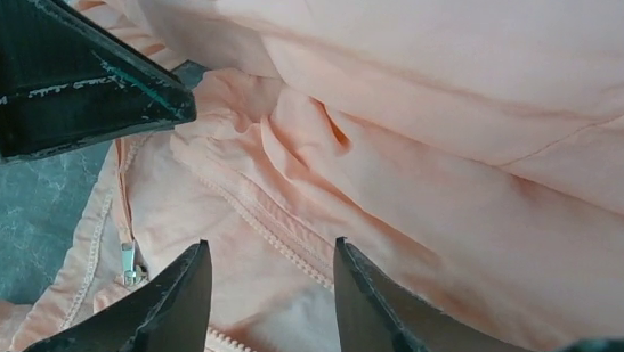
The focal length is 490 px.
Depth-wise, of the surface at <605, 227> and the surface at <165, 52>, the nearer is the surface at <605, 227>.
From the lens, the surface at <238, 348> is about 208 mm away.
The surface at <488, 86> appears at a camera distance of 152 mm.
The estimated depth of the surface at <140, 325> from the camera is 81 mm.
